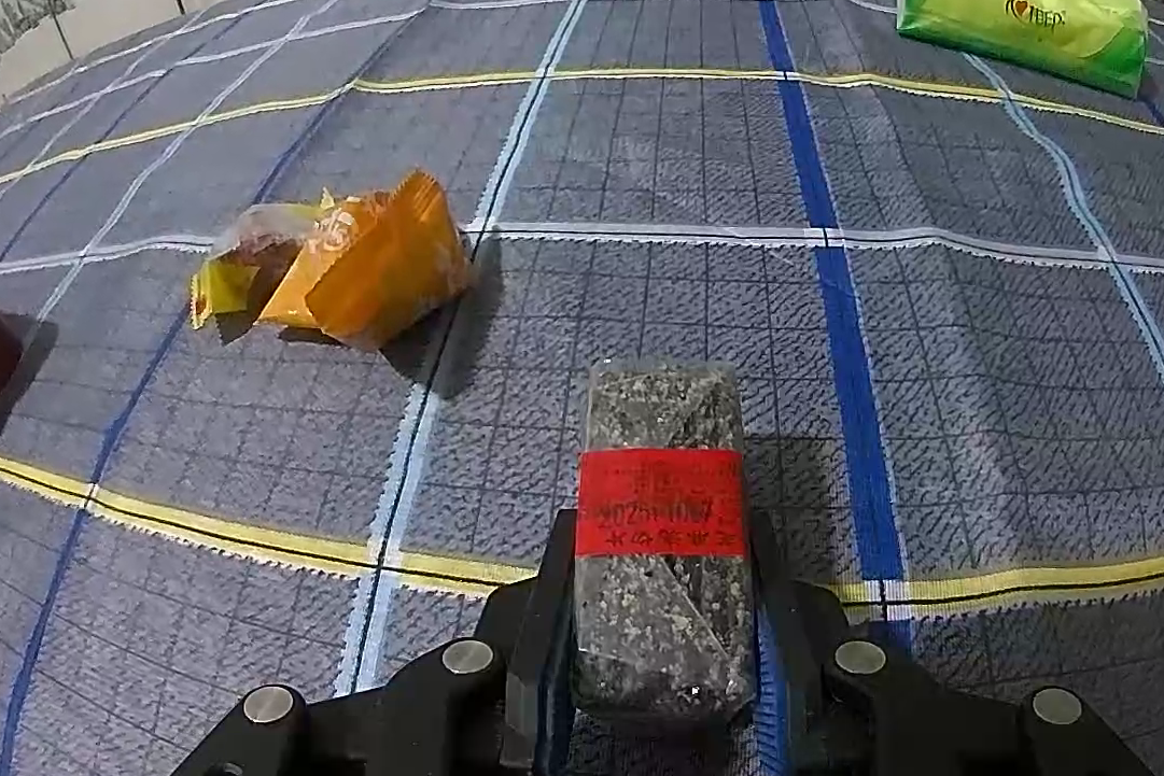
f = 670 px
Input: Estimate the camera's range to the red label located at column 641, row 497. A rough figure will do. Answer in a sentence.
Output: It's about 10 centimetres away.
